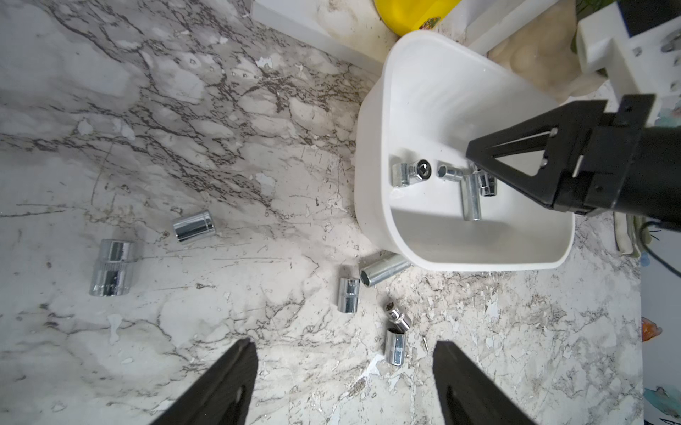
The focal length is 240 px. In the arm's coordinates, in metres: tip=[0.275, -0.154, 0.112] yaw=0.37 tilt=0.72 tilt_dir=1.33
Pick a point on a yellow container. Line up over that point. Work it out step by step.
Yellow container: pixel (405, 15)
Where the gripper would land: (284, 298)
Error right in the image ≈ 0.086 m
Error up in the image ≈ 0.219 m
Image right, in the arm's axes = (cos(yaw), sin(yaw)) = (cos(0.37), sin(0.37)) = (0.932, 0.362)
Image up, in the arm's axes = (-sin(yaw), cos(yaw)) = (-0.362, 0.932)
Move = error right · image right + error up · image up = 0.086 · (0.932, 0.362) + 0.219 · (-0.362, 0.932) = (0.001, 0.235) m
Goal = tip + move = (0.275, -0.154) + (0.001, 0.235) = (0.276, 0.081) m
Length of the move = √(0.001² + 0.235²) = 0.235 m
Lined up before the move (within 0.02 m)? 0.235 ≥ 0.02, so no
